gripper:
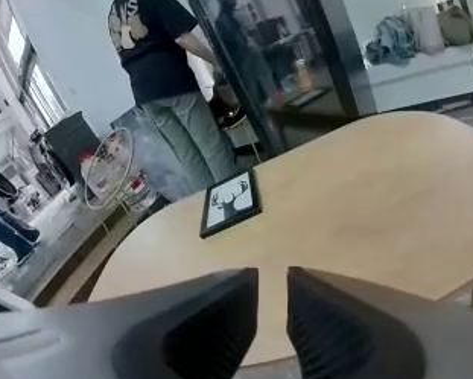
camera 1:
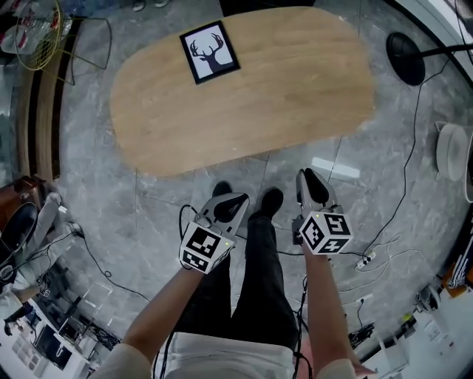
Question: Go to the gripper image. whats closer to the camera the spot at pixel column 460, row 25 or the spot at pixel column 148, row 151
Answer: spot at pixel column 460, row 25

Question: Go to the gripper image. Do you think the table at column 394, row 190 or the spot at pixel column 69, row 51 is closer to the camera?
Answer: table at column 394, row 190

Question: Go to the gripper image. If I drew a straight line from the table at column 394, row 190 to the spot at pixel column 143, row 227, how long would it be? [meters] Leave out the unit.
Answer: 0.703

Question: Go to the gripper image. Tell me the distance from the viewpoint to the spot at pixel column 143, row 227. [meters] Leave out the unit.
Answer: 0.740

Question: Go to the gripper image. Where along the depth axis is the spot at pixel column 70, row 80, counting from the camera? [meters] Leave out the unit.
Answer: 2.330

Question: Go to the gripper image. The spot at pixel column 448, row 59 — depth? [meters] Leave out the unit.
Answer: 0.763

